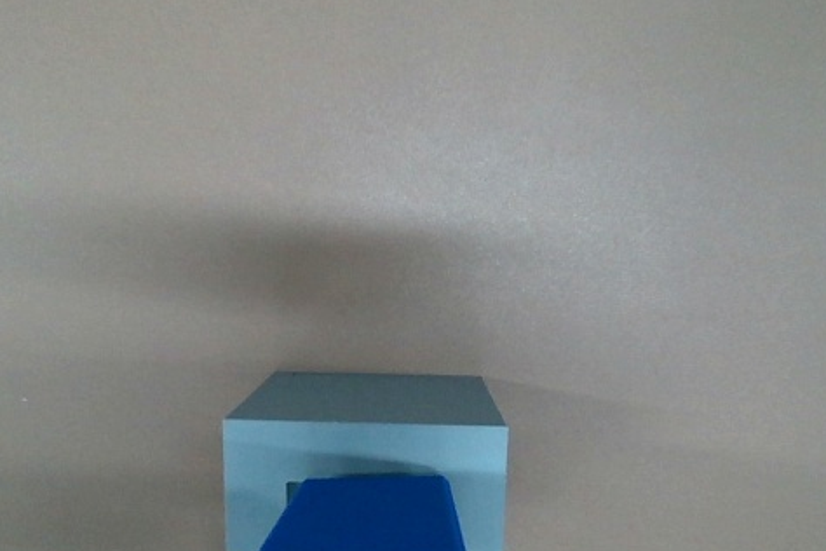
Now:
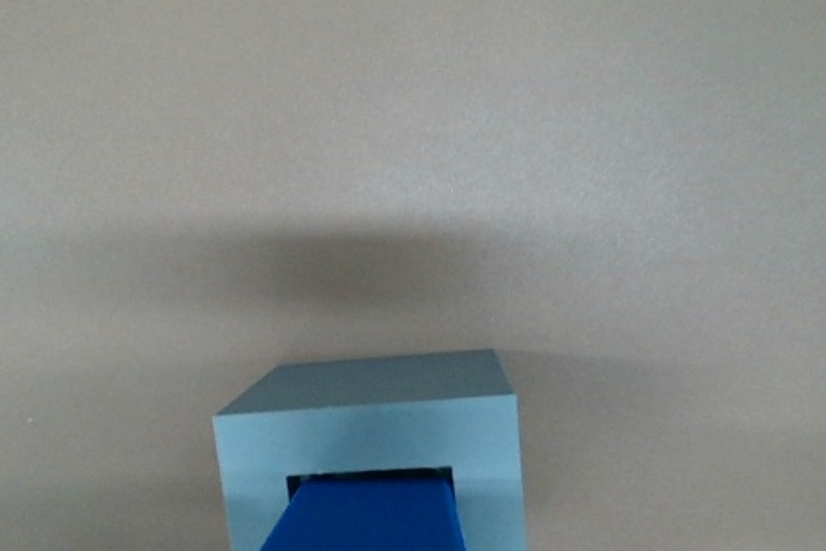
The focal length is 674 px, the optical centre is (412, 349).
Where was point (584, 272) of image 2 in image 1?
[573, 314]
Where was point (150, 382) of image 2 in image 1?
[148, 375]
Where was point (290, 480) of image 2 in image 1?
[289, 485]
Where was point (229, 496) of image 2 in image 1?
[229, 497]
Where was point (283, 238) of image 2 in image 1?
[293, 250]
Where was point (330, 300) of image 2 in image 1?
[332, 314]
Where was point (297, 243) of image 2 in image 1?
[306, 256]
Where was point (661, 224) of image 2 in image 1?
[647, 276]
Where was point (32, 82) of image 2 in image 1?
[64, 73]
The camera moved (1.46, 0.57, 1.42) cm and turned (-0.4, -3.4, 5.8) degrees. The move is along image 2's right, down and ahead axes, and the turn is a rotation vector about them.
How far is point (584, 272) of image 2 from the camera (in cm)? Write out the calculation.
Same point in image 1: (573, 314)
Lens distortion: small
With the camera's turn undone = (573, 314) rotated by (0.4, 3.4, -5.8) degrees = (611, 290)
Shift in x = 611 - 584 = 27 px
Pixels from centre = 611 - 412 = 199 px
Depth = (focal length * move right - pixels from centre * move ahead) / shift = (674 * 1.46 - 199 * 1.42) / 27 = (984.04 - 282.58) / 27 = 701.46 / 27 = 26.0 cm
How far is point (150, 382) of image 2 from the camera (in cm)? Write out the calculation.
Same point in image 1: (148, 375)
Lens distortion: small
With the camera's turn undone = (148, 375) rotated by (0.4, 3.4, -5.8) degrees = (197, 394)
Shift in x = 197 - 150 = 47 px
Pixels from centre = 197 - 412 = -215 px
Depth = (focal length * move right - pixels from centre * move ahead) / shift = (674 * 1.46 - (-215) * 1.42) / 47 = (984.04 - (-305.3)) / 47 = 1289.34 / 47 = 27.4 cm
